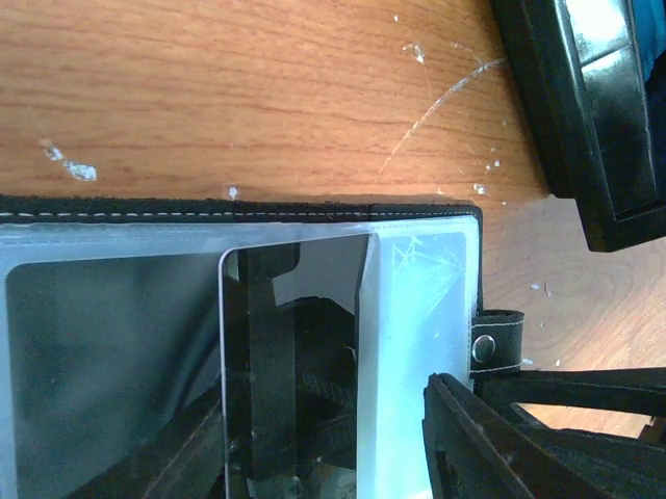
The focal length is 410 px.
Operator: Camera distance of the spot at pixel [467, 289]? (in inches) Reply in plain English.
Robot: From the viewpoint of this photo, the spot at pixel [467, 289] is 5.2 inches away.
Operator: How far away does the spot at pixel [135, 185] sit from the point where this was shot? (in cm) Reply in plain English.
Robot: The estimated depth of the spot at pixel [135, 185] from the camera is 8.6 centimetres.
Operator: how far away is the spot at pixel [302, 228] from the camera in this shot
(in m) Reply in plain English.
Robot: Relative to the camera, the spot at pixel [302, 228] sits at a depth of 0.098 metres.
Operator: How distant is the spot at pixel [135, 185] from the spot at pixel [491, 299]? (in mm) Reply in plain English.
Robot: The Euclidean distance from the spot at pixel [491, 299] to the spot at pixel [135, 185] measures 141 millimetres.
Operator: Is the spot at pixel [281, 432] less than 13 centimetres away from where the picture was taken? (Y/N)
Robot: Y
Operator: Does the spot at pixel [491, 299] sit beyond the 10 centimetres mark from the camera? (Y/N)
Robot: Y
